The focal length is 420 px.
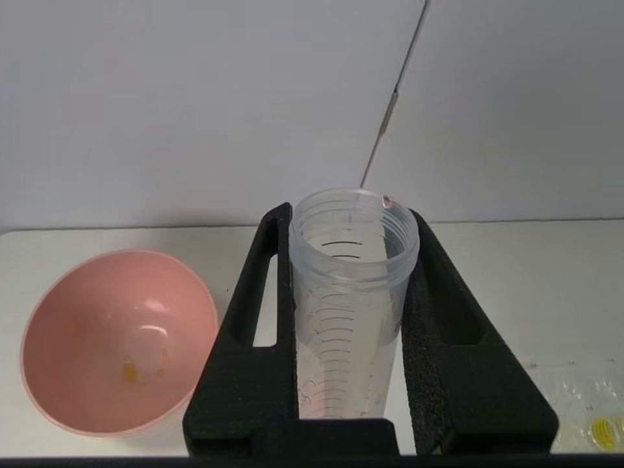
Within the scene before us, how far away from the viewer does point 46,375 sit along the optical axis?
324 millimetres

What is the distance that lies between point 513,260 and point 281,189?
0.285m

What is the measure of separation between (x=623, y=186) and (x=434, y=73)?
11.78 inches

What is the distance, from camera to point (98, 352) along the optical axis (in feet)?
1.249

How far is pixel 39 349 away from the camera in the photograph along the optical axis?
0.329 m

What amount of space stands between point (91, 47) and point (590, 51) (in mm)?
335

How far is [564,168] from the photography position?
41.5cm

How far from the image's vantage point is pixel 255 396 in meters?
0.068

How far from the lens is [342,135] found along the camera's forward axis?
0.349 metres

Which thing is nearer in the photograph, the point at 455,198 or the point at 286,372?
the point at 286,372

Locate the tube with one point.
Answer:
(351, 312)

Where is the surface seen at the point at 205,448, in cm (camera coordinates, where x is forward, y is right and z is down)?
(6.5, -1.7, 3.3)

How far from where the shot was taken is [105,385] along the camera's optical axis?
1.211 ft

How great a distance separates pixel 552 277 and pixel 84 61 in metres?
0.503

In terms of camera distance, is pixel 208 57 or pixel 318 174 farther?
pixel 318 174

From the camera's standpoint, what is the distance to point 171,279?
38.2 centimetres

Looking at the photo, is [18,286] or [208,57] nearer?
[208,57]

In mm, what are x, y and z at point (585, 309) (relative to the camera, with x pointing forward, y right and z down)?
(468, 306, 84)
